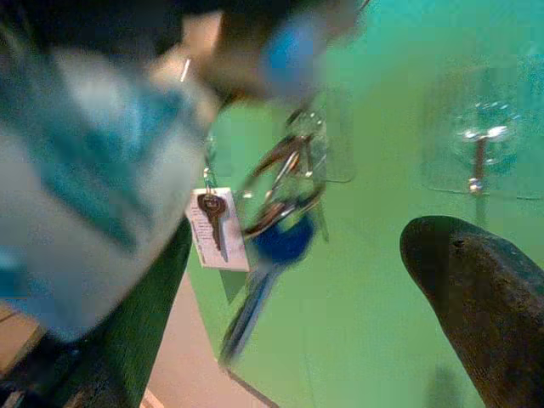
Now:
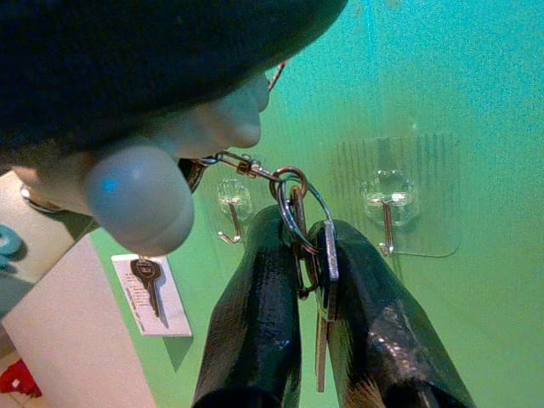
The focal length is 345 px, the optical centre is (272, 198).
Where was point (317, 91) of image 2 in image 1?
[419, 13]
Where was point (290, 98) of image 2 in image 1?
[386, 22]
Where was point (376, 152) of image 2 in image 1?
[478, 82]
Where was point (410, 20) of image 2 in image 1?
out of view
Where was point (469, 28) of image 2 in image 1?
out of view
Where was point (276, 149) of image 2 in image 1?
[363, 80]
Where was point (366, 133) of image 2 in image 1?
[470, 61]
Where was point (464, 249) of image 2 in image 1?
out of view
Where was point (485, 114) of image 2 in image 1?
out of view
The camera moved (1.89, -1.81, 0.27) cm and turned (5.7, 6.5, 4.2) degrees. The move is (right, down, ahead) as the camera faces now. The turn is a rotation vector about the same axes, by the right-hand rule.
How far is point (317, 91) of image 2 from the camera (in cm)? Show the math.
Same point in image 1: (419, 13)
Lens distortion: small
Corrected for the turn = (419, 13) rotated by (-5.7, -6.5, -4.2) degrees = (358, 53)
Parallax in x = 358 - 317 = 41 px
Pixels from centre = 358 - 272 = 86 px
Depth = (focal length × move right - pixels from centre × move ahead) / parallax = (345 × 1.89 - 86 × 0.27) / 41 = (652.05 - 23.22) / 41 = 628.83 / 41 = 15.3 cm
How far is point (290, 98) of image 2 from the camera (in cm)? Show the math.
Same point in image 1: (386, 22)
Lens distortion: small
Corrected for the turn = (386, 22) rotated by (-5.7, -6.5, -4.2) degrees = (329, 62)
Parallax in x = 329 - 290 = 39 px
Pixels from centre = 329 - 272 = 57 px
Depth = (focal length × move right - pixels from centre × move ahead) / parallax = (345 × 1.89 - 57 × 0.27) / 39 = (652.05 - 15.39) / 39 = 636.66 / 39 = 16.3 cm
